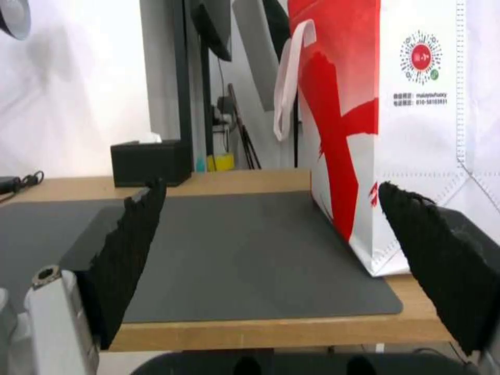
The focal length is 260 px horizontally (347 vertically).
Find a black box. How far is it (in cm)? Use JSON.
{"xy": [139, 163], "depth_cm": 71.8}
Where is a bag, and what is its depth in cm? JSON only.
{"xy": [375, 65], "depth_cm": 28.1}
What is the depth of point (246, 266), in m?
0.343
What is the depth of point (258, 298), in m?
0.287
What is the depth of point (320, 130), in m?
0.358
